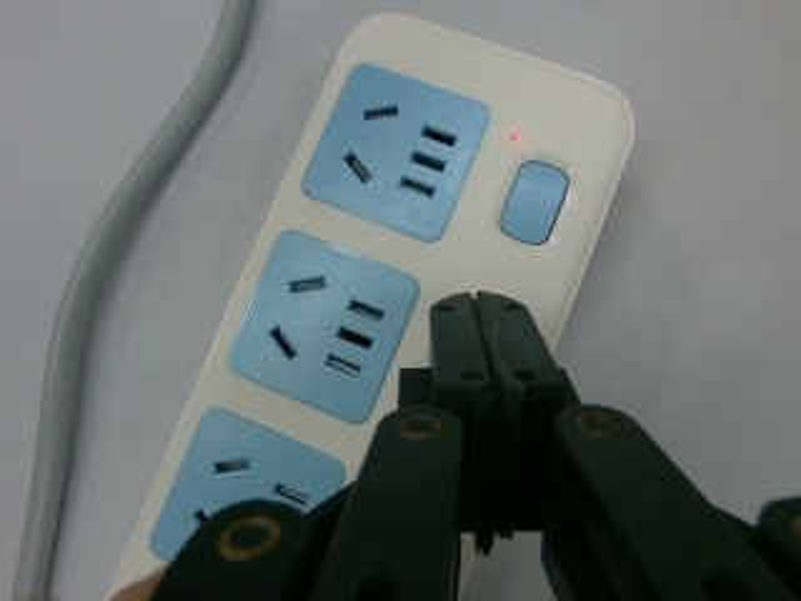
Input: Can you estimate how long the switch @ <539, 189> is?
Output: about 1.8 centimetres
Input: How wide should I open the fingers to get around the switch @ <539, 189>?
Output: about 1.1 centimetres
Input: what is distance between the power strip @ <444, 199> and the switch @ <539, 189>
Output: about 2.2 centimetres
